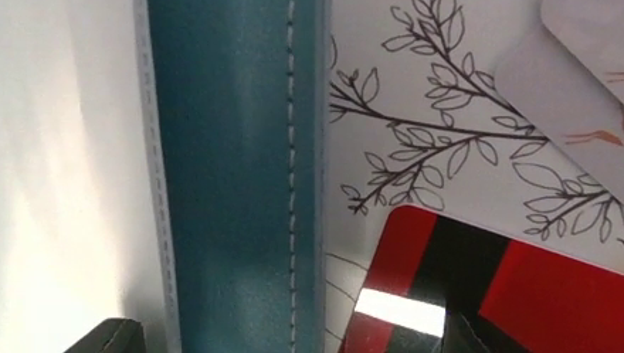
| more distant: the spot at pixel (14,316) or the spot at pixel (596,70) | the spot at pixel (14,316) |
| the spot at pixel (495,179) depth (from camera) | 88 mm |
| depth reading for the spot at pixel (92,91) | 87 mm |
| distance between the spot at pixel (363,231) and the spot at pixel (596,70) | 40 mm |
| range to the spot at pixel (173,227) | 91 mm |
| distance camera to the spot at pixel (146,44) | 81 mm |
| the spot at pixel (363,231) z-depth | 95 mm |
